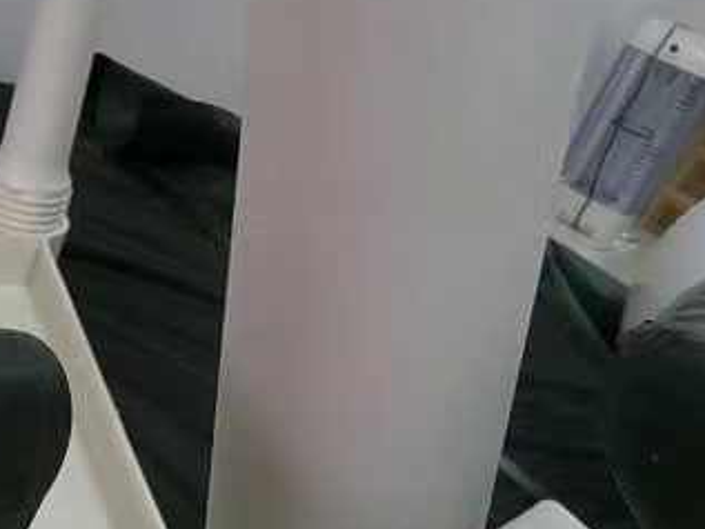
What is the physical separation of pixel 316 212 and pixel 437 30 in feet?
0.067

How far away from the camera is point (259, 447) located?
0.318 feet

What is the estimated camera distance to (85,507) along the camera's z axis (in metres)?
0.336

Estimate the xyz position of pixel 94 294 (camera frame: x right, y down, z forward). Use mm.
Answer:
(-147, 17, 506)

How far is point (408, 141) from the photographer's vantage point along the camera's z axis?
88 millimetres

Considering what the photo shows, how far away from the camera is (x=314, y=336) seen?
3.72 inches

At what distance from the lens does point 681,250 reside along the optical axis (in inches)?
21.93

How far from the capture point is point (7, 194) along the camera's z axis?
470mm

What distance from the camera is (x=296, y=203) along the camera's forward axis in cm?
9.1

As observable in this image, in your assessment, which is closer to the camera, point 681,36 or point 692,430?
point 692,430

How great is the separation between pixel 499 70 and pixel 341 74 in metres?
0.016

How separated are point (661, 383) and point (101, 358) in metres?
0.394

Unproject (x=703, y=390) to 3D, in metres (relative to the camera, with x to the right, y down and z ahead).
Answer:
(0.032, 0.011, 0.085)

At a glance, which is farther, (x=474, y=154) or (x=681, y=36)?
(x=681, y=36)

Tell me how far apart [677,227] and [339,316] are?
0.526 m

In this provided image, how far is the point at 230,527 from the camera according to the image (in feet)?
0.332

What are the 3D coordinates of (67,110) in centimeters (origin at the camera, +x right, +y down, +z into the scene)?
(-14.8, -8.0, 46.3)

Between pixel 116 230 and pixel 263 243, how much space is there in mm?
500

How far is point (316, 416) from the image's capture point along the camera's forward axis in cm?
9.6

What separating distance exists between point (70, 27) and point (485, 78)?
396 mm
